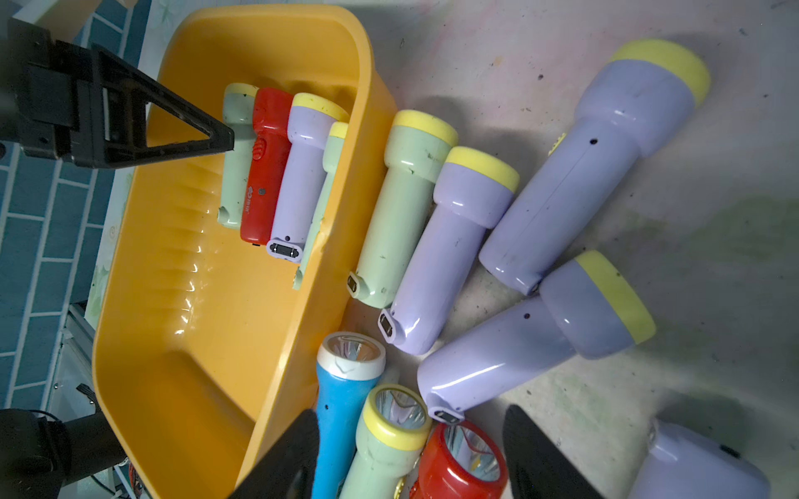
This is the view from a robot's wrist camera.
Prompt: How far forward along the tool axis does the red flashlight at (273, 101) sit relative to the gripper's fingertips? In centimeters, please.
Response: roughly 19.4 cm

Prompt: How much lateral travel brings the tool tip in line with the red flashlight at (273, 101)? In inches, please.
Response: left 4.2 in

